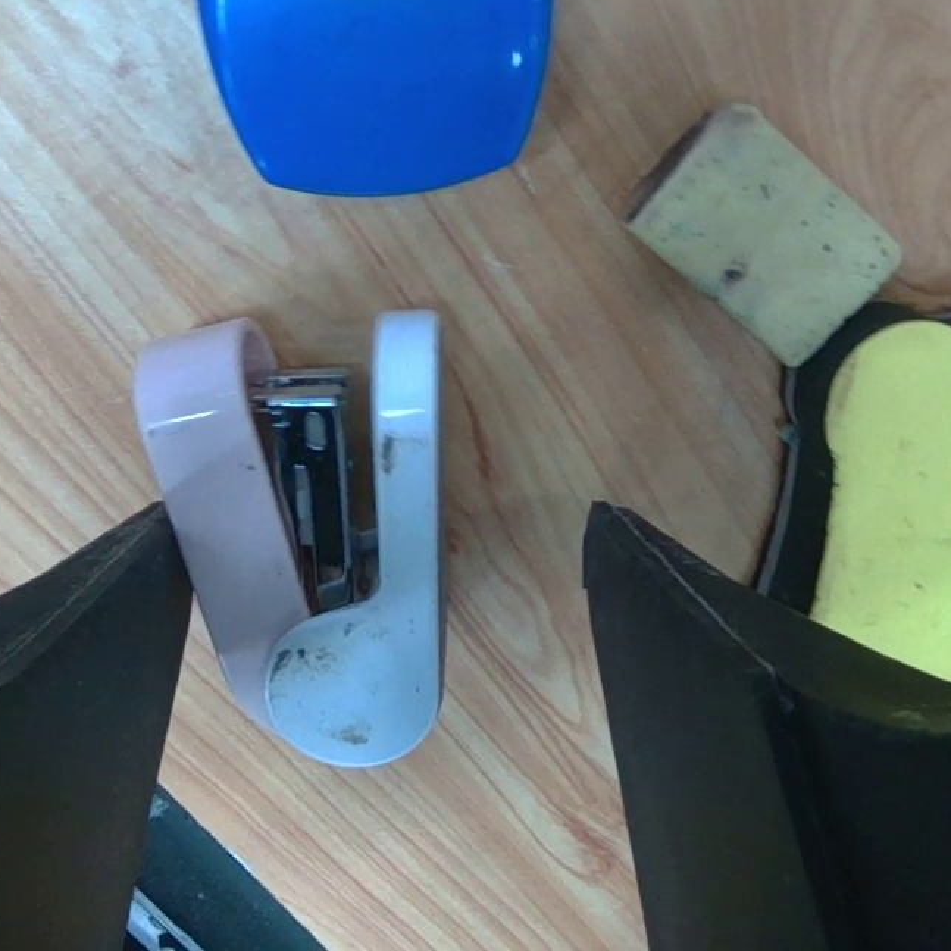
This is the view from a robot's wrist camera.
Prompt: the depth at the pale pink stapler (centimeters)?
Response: 13.2

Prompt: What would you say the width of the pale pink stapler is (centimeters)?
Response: 3.5

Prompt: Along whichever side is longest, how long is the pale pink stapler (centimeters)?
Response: 5.3

